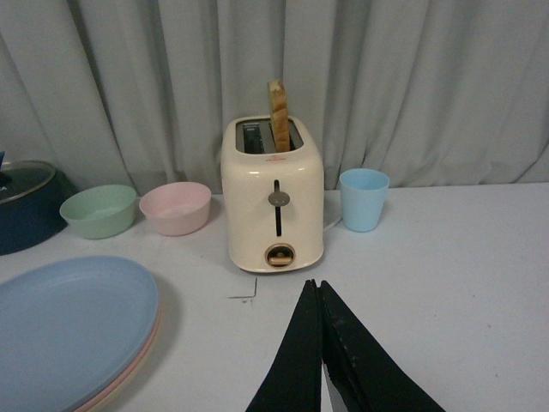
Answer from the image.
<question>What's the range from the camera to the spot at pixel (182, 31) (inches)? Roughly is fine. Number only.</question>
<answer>19</answer>
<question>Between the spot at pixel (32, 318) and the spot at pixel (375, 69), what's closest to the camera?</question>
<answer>spot at pixel (32, 318)</answer>
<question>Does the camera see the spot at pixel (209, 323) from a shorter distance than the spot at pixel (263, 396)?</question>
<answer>no</answer>
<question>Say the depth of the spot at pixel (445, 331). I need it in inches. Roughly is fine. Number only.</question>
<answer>15</answer>
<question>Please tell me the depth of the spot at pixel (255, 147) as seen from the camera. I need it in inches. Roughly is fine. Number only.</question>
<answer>18</answer>
